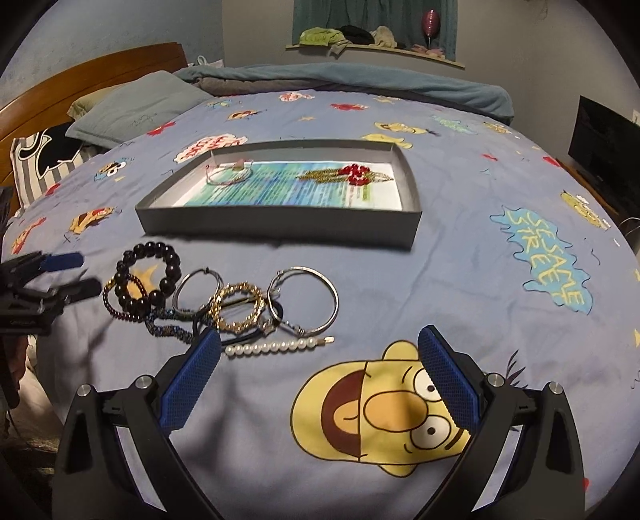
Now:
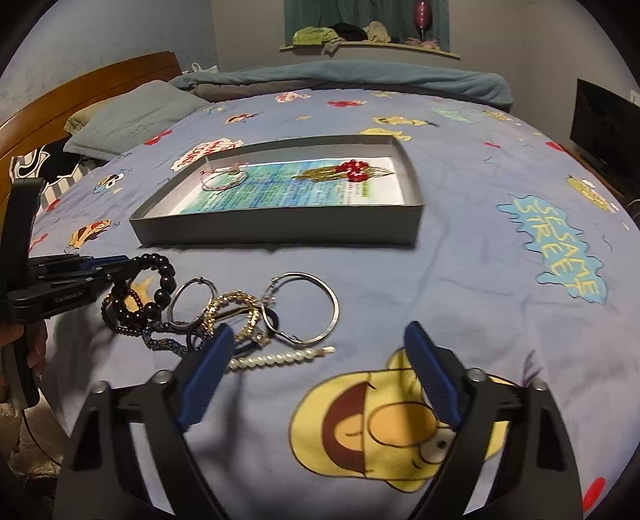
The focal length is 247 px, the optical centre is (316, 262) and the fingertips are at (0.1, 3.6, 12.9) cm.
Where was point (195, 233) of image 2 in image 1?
[201, 225]
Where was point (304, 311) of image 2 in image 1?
[307, 303]
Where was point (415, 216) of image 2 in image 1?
[413, 222]
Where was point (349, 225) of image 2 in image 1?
[351, 226]
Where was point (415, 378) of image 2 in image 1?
[408, 369]
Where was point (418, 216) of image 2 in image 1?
[416, 222]
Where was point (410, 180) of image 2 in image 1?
[408, 187]
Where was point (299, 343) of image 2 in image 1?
[302, 332]
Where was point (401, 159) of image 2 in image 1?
[400, 166]
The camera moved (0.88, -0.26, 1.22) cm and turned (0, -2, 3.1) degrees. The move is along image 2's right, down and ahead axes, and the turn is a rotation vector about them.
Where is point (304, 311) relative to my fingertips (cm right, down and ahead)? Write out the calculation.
Match in image 1: (307, 303)
Lens distortion: small
Corrected for the turn = (307, 303) rotated by (0, 2, -3.1) degrees = (318, 303)
Shift in x = 318 - 304 = 14 px
Pixels from centre = 318 - 316 = 2 px
Depth = (focal length * move right - pixels from centre * move ahead) / shift = (247 * 0.88 - 2 * 1.22) / 14 = (217.36 - 2.44) / 14 = 214.92 / 14 = 15.4 cm
Right of the camera = (x - centre x) * depth / focal length = (304 - 316) * 15.4 / 247 = -0.7 cm
Down from the camera = (y - centre y) * depth / focal length = (311 - 262) * 15.4 / 247 = 3.1 cm
From the fingertips = (right, down, depth) - fingertips = (-0.7, 3.1, 15.4) - (0.1, 3.6, 12.9) = (-0.8, -0.5, 2.5) cm
Between the fingers? no
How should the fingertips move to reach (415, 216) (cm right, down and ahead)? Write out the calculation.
Match in image 1: (413, 222)
Lens distortion: small
Corrected for the turn = (413, 222) rotated by (0, 2, -3.1) degrees = (421, 216)
Shift in x = 421 - 415 = 6 px, too small to triangulate
Depth ~ 16.3 cm
Right of the camera ~ 7.0 cm
Down from the camera ~ -3.2 cm
From the fingertips = (right, down, depth) - fingertips = (7.0, -3.2, 16.3) - (0.1, 3.6, 12.9) = (6.9, -6.8, 3.4) cm
Between the fingers? no
